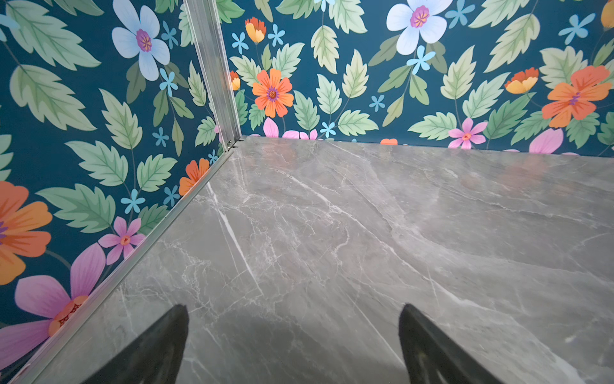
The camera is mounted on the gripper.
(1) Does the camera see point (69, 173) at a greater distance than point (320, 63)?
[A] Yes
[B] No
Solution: [B] No
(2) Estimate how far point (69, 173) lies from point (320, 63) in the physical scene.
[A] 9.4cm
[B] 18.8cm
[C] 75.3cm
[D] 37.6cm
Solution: [D] 37.6cm
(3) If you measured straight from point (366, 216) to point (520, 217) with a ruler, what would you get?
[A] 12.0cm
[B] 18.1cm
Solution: [B] 18.1cm
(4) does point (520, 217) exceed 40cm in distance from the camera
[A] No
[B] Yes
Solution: [A] No
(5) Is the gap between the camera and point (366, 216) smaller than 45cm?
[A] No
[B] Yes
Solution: [B] Yes
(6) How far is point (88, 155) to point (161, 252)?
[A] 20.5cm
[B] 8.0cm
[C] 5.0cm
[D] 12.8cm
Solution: [D] 12.8cm
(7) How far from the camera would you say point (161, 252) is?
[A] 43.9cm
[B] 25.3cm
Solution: [B] 25.3cm
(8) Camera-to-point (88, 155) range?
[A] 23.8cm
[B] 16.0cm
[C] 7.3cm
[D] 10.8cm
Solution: [A] 23.8cm
